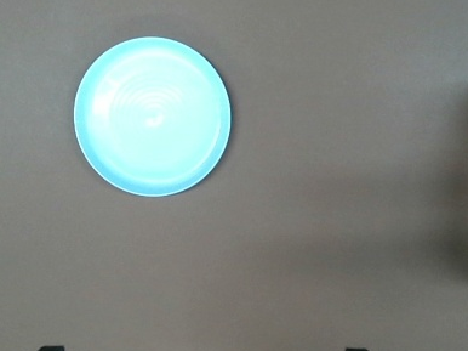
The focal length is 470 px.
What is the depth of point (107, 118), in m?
0.568
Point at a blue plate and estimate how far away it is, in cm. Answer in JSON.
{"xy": [150, 106], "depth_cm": 56.6}
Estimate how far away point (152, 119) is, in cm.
56.8
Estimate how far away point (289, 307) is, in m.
0.605
